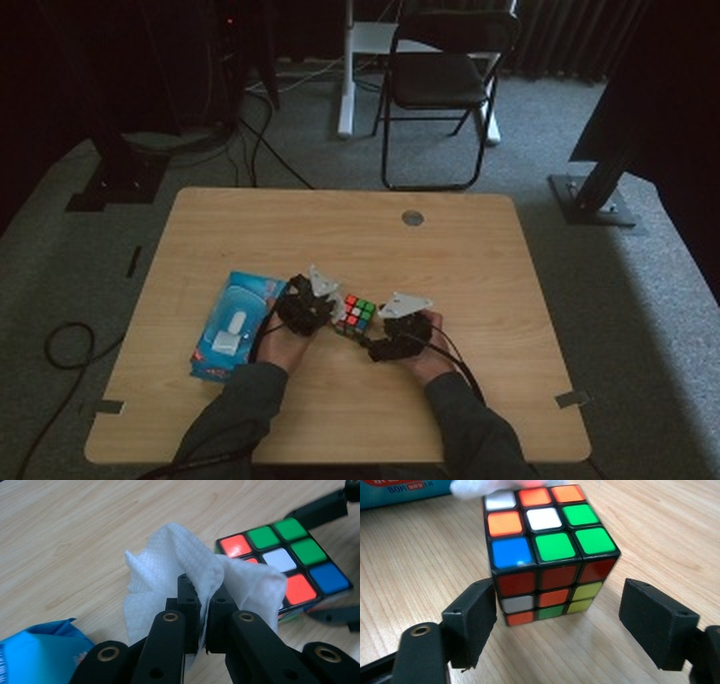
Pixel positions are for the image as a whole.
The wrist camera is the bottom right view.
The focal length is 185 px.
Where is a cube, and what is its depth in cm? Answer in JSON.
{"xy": [547, 551], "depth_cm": 6.7}
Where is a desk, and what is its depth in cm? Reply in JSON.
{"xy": [658, 527], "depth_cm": 17.7}
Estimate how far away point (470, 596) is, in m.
0.072
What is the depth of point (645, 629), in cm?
7.7
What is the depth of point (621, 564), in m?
0.148
